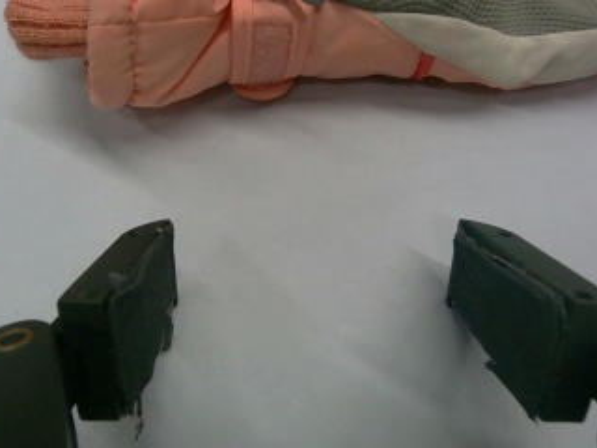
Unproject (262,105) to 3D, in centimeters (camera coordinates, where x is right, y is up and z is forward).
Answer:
(-1.4, 4.4, 14.9)

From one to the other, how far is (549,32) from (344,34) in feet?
0.208

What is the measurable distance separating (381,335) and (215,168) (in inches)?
2.89

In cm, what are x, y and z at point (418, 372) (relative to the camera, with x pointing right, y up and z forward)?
(3.1, -3.9, 10.7)

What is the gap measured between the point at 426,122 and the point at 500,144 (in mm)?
27

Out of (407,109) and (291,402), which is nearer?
(291,402)

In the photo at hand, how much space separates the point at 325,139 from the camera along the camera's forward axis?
0.143 meters

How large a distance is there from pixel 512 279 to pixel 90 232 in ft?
0.367

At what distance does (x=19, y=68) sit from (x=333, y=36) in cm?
12.1

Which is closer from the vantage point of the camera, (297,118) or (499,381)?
(499,381)

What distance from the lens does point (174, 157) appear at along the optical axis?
0.444 feet

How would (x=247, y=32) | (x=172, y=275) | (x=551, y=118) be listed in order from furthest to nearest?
(x=551, y=118), (x=247, y=32), (x=172, y=275)

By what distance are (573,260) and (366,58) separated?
3.54 inches

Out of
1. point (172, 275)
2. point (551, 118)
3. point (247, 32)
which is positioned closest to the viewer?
point (172, 275)

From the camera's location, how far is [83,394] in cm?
6.3

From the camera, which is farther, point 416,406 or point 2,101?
point 2,101

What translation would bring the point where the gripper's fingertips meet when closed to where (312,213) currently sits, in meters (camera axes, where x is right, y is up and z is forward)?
(0.001, 0.010, 0.015)

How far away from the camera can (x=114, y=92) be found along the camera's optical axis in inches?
4.63

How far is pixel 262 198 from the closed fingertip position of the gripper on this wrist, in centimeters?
2.7

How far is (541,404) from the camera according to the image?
6.7cm

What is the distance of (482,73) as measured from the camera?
0.135m

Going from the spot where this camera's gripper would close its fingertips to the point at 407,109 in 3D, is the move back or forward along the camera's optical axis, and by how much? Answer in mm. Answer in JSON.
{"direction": "forward", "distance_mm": 39}

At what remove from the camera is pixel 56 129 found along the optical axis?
5.43 inches

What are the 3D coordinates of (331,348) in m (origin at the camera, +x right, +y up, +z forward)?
(0.009, -0.033, 0.109)

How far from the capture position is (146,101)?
124 mm

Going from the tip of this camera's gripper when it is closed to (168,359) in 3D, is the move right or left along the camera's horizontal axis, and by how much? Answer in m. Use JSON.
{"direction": "left", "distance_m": 0.037}

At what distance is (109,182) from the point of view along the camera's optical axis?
0.424 feet
